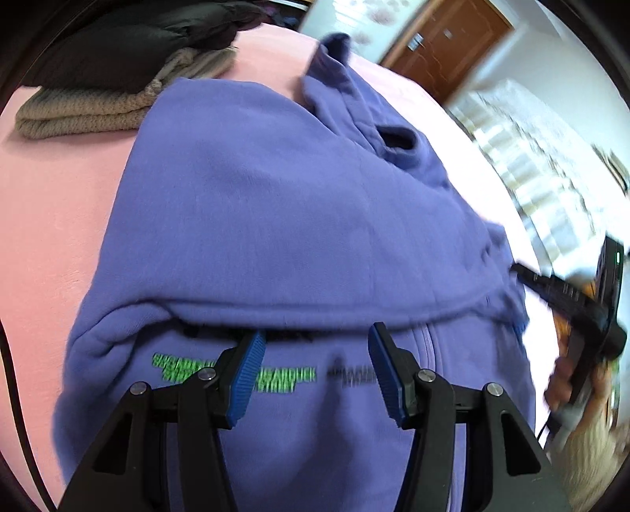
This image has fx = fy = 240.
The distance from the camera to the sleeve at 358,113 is 10.1 inches.
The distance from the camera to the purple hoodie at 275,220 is 4.7 inches.
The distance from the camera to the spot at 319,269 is 5.0 inches.
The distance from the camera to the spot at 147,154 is 4.0 inches.
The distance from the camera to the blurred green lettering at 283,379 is 4.7 inches.
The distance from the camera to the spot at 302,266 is 4.8 inches.
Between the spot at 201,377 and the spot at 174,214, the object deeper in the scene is the spot at 174,214.
